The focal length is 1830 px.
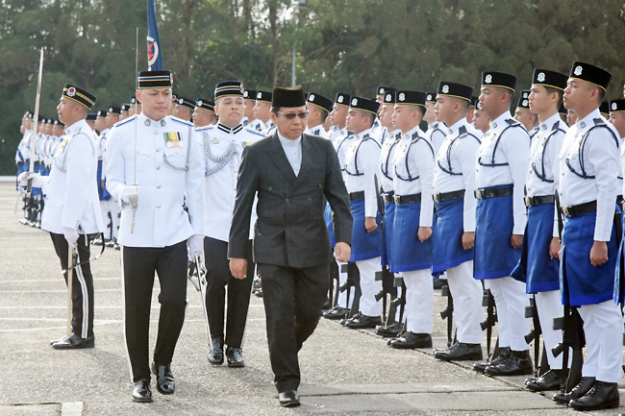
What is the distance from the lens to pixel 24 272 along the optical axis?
26.4 m

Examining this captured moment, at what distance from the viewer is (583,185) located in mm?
11740

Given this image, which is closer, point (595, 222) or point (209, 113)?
point (595, 222)

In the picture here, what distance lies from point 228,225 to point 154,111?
2.33m

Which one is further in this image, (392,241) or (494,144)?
(392,241)

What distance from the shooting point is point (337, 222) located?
39.8ft

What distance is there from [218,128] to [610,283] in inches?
175

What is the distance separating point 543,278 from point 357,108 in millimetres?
6774

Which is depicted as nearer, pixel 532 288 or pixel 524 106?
pixel 532 288

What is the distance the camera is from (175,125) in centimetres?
1284

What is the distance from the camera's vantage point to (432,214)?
15902 mm

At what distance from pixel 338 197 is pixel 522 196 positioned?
2043mm

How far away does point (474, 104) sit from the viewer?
25.6 metres

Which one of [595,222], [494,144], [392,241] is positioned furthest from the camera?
[392,241]

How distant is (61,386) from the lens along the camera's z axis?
12679mm

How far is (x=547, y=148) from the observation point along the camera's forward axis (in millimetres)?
12801

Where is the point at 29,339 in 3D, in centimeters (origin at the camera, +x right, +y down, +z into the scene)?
(-252, 117, 1630)

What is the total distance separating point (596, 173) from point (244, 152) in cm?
233

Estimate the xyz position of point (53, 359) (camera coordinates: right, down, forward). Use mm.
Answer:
(-2061, 1208, 14573)

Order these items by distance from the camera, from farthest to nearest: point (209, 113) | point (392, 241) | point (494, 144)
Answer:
point (209, 113) → point (392, 241) → point (494, 144)

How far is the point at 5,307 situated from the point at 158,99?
803 centimetres

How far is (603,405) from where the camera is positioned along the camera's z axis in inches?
450

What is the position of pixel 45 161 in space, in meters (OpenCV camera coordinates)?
(-6.27, -1.08, 43.02)
